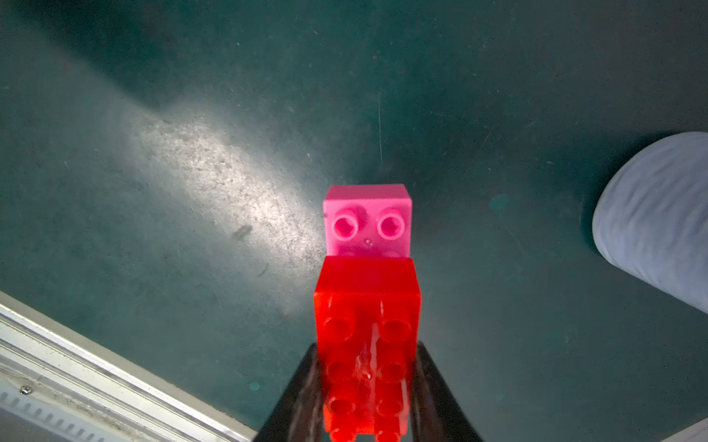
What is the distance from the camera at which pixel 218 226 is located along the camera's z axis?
0.200 m

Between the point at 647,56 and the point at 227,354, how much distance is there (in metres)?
0.399

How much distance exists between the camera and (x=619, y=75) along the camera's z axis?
0.166 m

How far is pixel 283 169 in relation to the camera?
0.608 feet

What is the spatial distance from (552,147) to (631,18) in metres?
0.080

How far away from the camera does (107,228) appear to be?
20.0cm

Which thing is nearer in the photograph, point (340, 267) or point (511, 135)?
point (340, 267)

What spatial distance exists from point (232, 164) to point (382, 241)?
144 millimetres

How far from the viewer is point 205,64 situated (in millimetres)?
163

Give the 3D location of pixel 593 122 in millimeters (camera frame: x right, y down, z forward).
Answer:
(169, -64, 176)

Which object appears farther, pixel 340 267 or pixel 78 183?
pixel 78 183

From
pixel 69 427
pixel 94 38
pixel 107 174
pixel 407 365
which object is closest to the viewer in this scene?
pixel 407 365

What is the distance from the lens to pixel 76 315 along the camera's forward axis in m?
0.227

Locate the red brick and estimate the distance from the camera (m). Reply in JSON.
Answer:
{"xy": [365, 336], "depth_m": 0.078}

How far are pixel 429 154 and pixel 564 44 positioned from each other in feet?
0.343

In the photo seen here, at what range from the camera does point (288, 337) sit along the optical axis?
0.782 feet

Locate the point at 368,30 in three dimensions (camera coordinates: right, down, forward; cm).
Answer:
(0.8, -11.1, 15.7)

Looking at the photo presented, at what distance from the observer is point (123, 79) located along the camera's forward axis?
0.165 metres
